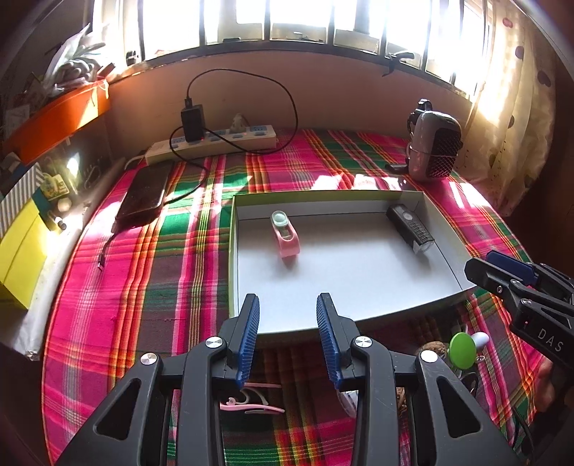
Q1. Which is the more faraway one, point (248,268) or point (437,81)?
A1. point (437,81)

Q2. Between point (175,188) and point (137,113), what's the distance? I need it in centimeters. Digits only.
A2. 28

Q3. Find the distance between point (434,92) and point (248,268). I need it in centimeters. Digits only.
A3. 68

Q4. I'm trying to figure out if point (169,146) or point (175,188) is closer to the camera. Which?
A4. point (175,188)

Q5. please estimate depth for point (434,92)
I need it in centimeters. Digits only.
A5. 41

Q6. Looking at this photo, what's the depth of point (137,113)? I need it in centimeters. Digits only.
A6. 35

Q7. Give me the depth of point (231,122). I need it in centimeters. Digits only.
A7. 44

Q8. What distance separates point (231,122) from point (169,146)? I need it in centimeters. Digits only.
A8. 16

